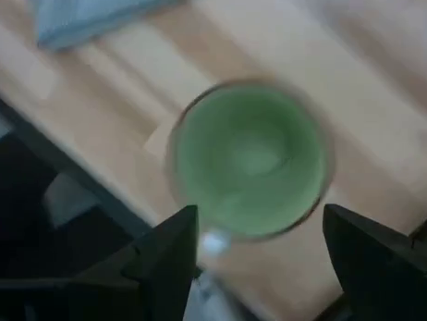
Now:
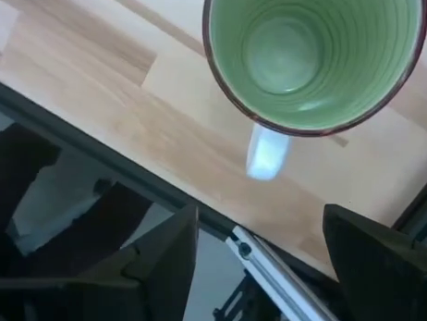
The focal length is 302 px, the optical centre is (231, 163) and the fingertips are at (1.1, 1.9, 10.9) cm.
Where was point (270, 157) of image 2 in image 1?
[218, 237]
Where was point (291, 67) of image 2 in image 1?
[259, 157]
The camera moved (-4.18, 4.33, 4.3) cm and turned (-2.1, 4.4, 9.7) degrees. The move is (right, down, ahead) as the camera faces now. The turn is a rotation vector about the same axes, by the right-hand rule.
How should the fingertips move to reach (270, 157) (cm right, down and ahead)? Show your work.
Same point in image 1: (218, 237)
Lens distortion: small
With the camera's turn undone = (218, 237) rotated by (2.1, -4.4, -9.7) degrees = (207, 229)
Shift in y = 229 - 157 = 72 px
Pixels from centre = 229 - 163 = 66 px
Depth = (focal length * move down - pixels from centre * move ahead) / shift = (302 * 4.33 - 66 * 4.3) / 72 = (1307.66 - 283.8) / 72 = 1023.86 / 72 = 14.2 cm
Right of the camera = (x - centre x) * depth / focal length = (270 - 231) * 14.2 / 302 = 1.8 cm
Down from the camera = (y - centre y) * depth / focal length = (157 - 163) * 14.2 / 302 = -0.3 cm
Offset = (right, down, depth) - fingertips = (1.8, -0.3, 14.2) - (1.1, 1.9, 10.9) = (0.7, -2.2, 3.3) cm
Between the fingers? no
